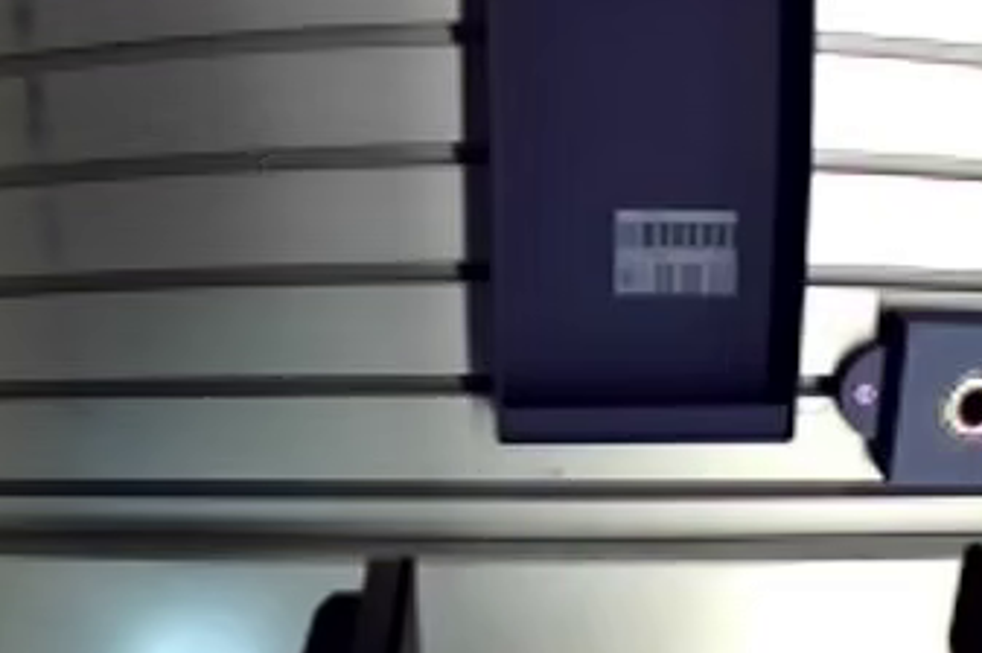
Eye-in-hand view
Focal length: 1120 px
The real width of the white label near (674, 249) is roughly 4 centimetres.
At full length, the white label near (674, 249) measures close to 5 centimetres.
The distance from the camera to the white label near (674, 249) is 45 centimetres.
